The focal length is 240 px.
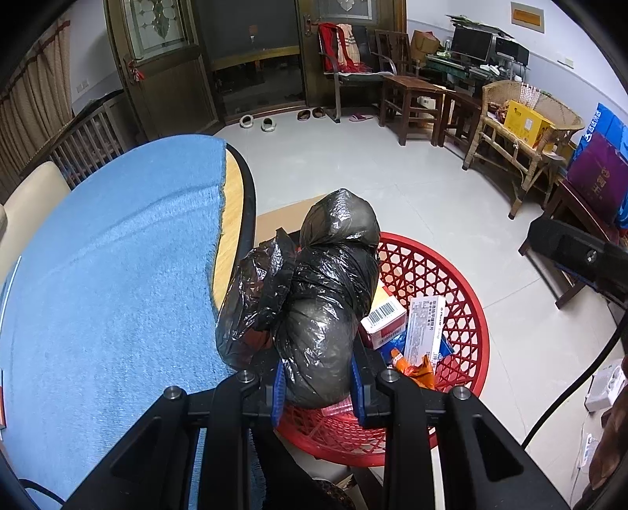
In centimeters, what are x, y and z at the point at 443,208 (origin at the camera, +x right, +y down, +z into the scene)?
(70.3, -32.7, 113.7)

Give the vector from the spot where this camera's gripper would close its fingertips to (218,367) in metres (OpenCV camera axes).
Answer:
(-0.069, 0.038, 0.027)

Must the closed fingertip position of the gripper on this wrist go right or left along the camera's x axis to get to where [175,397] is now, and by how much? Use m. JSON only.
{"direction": "left", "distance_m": 0.046}

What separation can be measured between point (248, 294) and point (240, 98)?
9.221 ft

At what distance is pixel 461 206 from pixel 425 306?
1.219 meters

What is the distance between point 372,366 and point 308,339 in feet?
0.093

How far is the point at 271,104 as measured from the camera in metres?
2.228

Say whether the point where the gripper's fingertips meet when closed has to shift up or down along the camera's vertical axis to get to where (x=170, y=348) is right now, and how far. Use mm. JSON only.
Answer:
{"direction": "down", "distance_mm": 31}

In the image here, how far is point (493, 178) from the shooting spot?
1.303 meters

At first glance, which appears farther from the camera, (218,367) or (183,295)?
(183,295)

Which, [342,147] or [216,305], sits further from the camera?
[342,147]

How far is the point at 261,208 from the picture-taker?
1227 mm

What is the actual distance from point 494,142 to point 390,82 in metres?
0.897

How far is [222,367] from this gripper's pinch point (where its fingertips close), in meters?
0.081

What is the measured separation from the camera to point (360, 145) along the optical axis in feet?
5.139

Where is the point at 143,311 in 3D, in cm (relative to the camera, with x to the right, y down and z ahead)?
(-16.3, 4.1, 18.8)

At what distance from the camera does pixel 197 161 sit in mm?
352

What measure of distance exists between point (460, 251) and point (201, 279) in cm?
109.6

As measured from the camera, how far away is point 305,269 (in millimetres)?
118

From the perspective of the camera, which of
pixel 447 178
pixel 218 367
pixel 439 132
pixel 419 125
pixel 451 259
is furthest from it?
pixel 419 125

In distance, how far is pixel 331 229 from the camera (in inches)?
4.93

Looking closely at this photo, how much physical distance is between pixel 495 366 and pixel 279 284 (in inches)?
36.91

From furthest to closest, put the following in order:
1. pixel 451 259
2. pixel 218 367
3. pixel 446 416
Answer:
pixel 451 259
pixel 218 367
pixel 446 416

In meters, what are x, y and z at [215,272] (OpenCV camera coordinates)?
(-0.089, 0.003, 0.209)

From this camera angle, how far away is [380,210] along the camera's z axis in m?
1.154

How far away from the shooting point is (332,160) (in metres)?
1.463

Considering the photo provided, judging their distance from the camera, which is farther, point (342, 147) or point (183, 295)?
point (342, 147)
